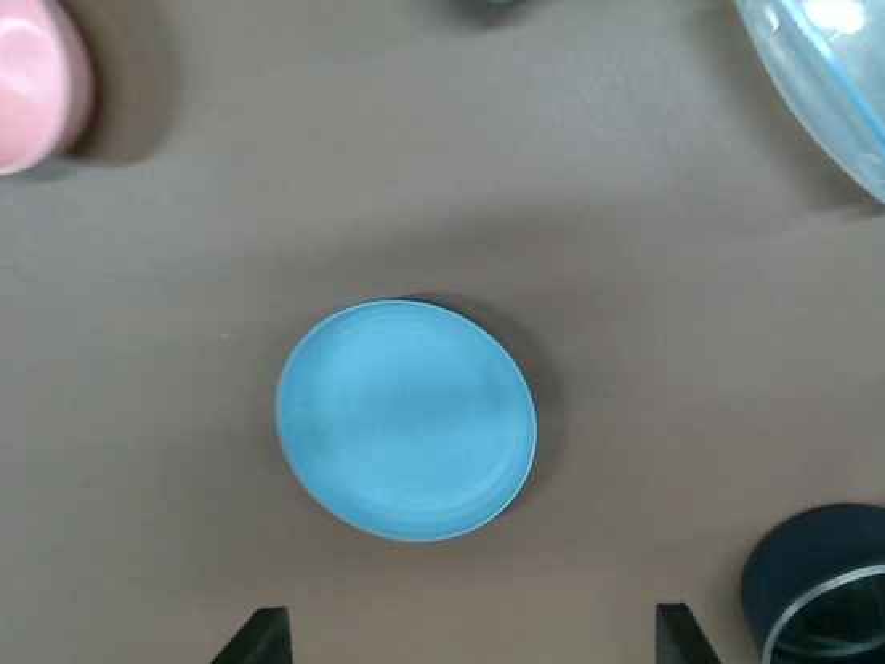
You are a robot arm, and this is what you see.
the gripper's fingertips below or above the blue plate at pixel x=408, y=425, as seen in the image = below
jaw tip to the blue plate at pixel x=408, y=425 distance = 34.5 centimetres
